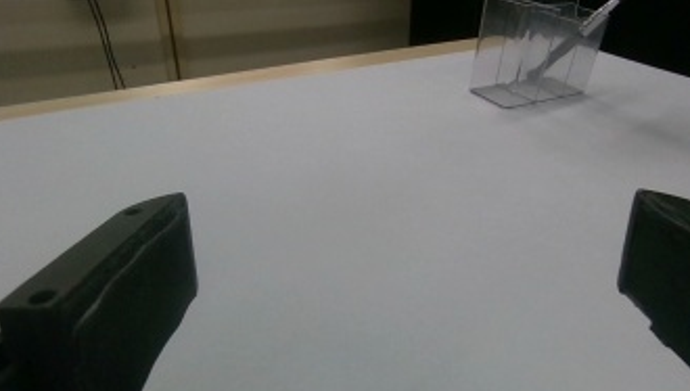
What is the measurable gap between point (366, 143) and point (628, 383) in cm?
24.2

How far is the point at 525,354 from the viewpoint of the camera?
20.7 centimetres

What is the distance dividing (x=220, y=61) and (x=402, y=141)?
1348mm

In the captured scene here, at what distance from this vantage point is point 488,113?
0.433m

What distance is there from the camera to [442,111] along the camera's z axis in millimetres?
435

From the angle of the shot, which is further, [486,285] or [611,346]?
[486,285]

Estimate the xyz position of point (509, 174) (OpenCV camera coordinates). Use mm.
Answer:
(125, -16, 340)

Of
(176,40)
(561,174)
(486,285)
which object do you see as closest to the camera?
(486,285)

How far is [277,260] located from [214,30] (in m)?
1.433

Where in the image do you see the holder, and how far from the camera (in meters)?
(536, 49), 0.418 meters

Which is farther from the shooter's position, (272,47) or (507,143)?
(272,47)

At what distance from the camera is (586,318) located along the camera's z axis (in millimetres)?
227

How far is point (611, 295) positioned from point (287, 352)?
173 millimetres

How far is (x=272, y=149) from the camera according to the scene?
14.06 inches

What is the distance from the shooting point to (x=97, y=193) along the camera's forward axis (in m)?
0.299

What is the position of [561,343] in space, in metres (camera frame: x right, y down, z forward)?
(0.103, 0.070, 0.213)

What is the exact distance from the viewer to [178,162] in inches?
13.17

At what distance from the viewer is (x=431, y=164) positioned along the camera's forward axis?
349 mm
